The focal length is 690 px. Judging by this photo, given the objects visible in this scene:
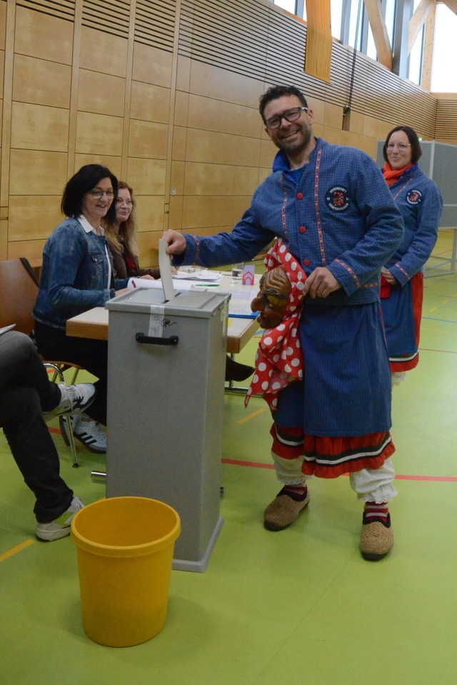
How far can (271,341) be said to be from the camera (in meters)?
2.39

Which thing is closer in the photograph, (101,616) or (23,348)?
(101,616)

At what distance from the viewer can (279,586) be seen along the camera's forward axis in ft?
7.30

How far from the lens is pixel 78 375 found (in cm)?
450

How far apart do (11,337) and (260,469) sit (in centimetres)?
140

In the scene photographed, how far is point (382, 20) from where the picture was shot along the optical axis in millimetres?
14922

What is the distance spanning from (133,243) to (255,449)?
1.38 metres

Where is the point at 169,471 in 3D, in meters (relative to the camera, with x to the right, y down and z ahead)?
(-0.19, 0.42, 2.26)

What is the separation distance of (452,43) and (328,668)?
61.6ft

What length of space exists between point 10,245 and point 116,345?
15.1ft

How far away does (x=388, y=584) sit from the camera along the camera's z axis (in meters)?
2.27

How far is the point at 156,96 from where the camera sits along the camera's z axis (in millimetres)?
8180

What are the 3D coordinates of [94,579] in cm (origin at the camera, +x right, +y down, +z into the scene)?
(-36, 63, 184)

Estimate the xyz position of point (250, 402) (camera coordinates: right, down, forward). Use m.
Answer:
(0.14, 0.37, 4.26)

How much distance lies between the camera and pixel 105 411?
327cm

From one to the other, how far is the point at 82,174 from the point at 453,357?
363 cm

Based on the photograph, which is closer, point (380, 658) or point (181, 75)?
point (380, 658)

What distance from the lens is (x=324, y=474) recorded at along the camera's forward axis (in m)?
2.41

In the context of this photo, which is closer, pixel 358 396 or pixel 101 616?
pixel 101 616

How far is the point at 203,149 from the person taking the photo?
367 inches

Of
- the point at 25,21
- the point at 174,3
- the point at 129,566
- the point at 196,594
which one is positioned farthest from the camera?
the point at 174,3

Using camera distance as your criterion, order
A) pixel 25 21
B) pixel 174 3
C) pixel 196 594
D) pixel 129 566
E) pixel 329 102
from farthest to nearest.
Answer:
pixel 329 102, pixel 174 3, pixel 25 21, pixel 196 594, pixel 129 566

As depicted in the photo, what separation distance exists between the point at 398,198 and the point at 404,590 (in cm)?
202
